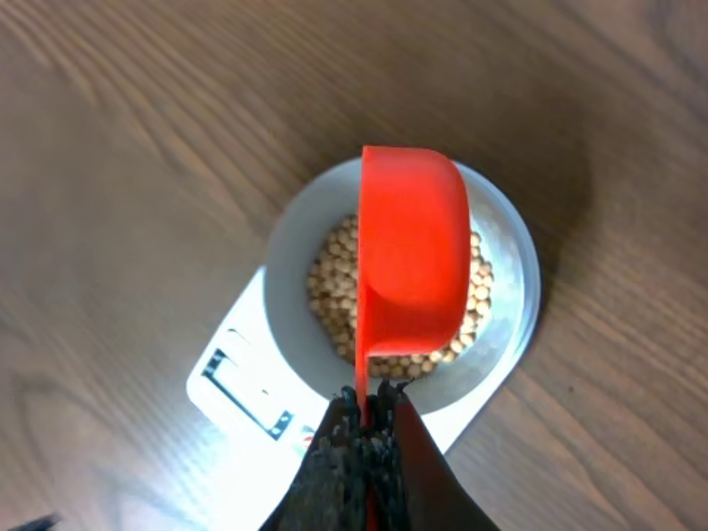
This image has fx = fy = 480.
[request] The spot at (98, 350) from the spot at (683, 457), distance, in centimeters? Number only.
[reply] 38.6
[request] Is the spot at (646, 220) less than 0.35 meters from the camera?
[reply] yep
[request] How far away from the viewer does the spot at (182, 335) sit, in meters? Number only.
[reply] 0.340
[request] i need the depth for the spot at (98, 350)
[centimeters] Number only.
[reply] 36.0
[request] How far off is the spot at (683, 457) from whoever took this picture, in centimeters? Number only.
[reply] 25.2
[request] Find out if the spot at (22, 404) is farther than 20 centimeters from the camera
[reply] yep
